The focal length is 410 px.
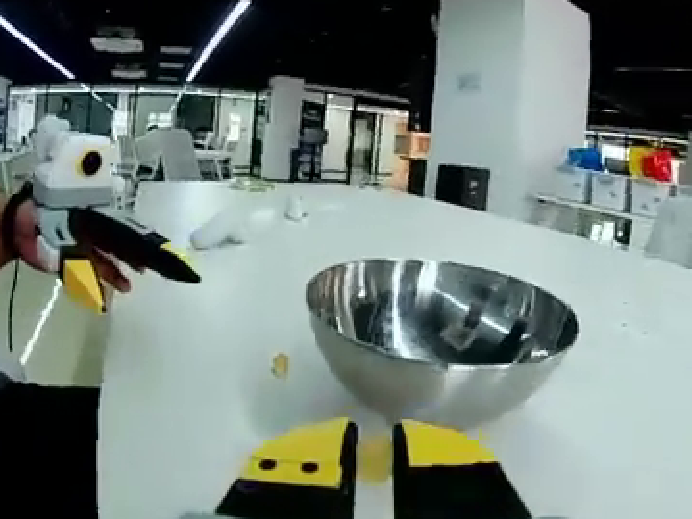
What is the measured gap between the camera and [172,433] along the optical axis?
246 mm

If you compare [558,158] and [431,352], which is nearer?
[431,352]

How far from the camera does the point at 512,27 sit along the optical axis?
103.34 inches

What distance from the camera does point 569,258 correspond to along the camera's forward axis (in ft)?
2.673

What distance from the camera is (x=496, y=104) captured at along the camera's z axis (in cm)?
288.5

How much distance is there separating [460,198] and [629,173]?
1.293m

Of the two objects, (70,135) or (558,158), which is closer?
(70,135)

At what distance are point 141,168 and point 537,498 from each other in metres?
5.537

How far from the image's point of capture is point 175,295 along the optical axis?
1.591 feet

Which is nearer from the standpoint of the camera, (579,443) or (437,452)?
(437,452)

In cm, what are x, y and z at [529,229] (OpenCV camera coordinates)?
(56.2, -8.6, 115.3)

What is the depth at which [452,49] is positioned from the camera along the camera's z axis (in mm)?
3223

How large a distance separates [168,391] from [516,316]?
28.8cm

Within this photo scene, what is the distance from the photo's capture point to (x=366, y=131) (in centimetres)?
583.8

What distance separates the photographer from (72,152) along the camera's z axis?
28.7 cm

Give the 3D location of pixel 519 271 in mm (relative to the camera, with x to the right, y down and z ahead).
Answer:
(318, 27, 697)

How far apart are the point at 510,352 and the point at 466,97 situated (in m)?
3.331

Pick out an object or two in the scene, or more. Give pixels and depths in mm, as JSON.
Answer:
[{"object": "small yellow candy", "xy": [281, 364], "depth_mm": 355}, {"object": "stainless steel bowl", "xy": [443, 331], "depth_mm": 333}]
